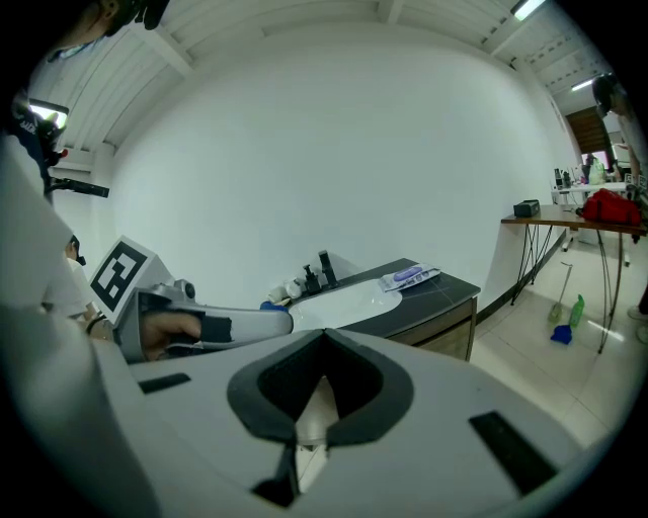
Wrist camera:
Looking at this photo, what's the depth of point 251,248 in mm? 746
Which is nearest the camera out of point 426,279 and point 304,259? point 426,279
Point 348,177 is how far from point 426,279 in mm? 559
